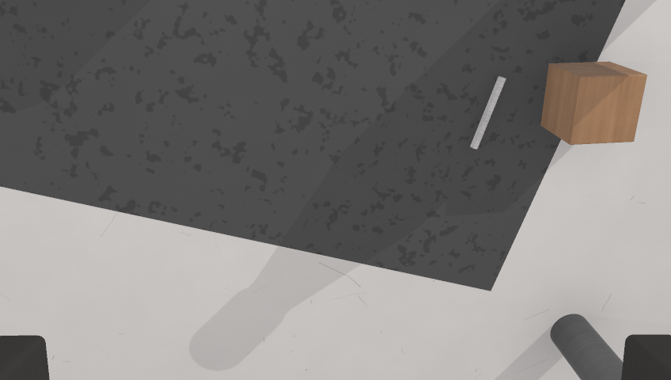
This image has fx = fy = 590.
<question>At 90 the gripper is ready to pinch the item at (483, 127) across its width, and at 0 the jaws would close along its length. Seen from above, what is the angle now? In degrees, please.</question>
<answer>73°</answer>
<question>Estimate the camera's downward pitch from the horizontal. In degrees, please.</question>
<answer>66°</answer>
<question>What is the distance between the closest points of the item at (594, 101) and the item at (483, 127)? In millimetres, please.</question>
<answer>25 millimeters</answer>
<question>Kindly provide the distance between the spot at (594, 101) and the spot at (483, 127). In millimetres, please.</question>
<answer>60 millimeters</answer>
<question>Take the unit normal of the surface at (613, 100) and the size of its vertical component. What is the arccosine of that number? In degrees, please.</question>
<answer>0°</answer>
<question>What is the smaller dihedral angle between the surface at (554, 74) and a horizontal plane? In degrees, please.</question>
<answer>90°</answer>
